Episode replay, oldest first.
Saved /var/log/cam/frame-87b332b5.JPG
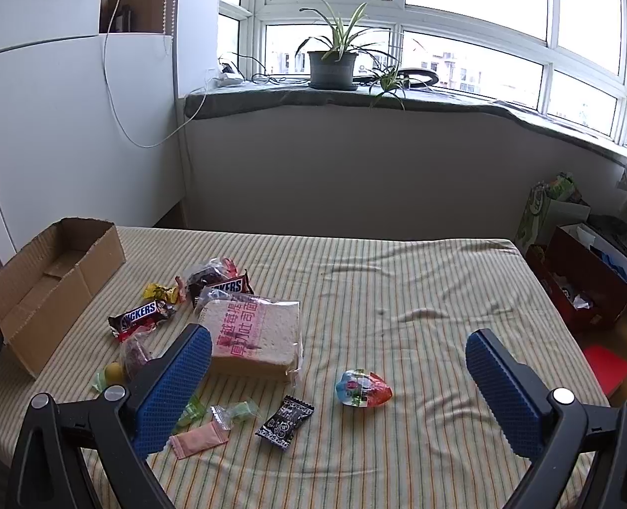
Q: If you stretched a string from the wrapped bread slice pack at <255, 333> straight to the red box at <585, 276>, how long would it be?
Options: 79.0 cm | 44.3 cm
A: 79.0 cm
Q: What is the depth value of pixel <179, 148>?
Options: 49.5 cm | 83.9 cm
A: 83.9 cm
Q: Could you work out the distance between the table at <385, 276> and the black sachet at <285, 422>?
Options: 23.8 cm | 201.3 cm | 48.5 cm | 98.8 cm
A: 23.8 cm
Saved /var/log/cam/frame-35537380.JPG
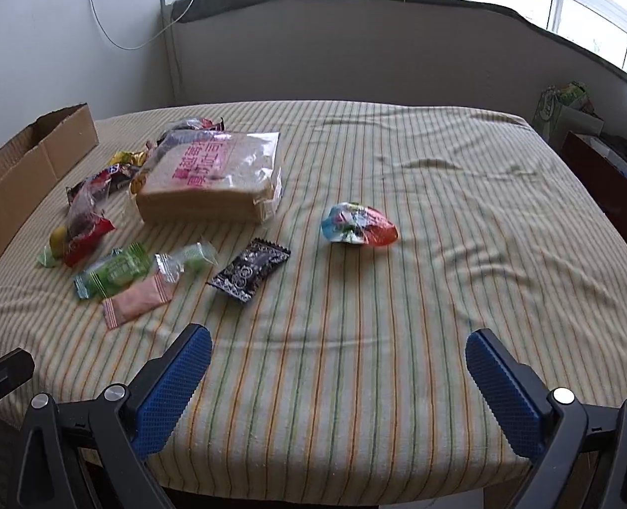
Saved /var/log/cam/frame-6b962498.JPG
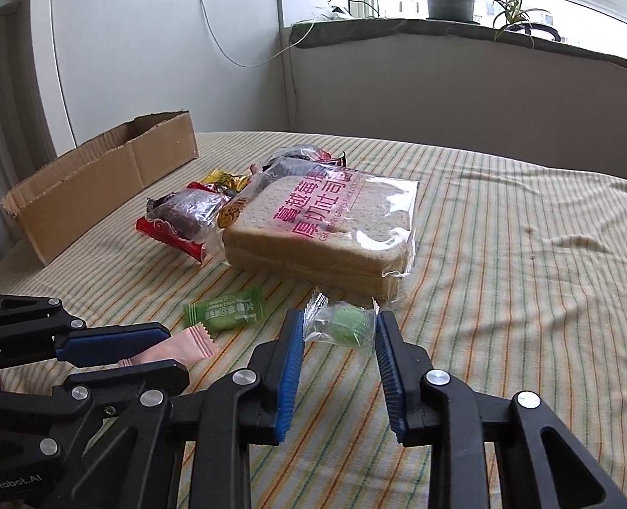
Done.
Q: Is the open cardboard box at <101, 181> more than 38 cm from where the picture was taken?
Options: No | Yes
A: No
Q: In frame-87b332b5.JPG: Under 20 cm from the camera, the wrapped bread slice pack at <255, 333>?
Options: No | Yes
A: No
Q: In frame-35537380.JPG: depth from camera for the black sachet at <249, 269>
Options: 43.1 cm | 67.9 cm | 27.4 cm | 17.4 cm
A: 17.4 cm
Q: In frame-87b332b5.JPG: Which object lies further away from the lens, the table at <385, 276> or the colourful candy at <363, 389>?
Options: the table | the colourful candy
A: the table
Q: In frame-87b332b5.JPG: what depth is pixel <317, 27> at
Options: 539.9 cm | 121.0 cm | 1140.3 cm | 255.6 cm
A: 121.0 cm
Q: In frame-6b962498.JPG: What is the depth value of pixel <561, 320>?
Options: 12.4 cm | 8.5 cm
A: 12.4 cm
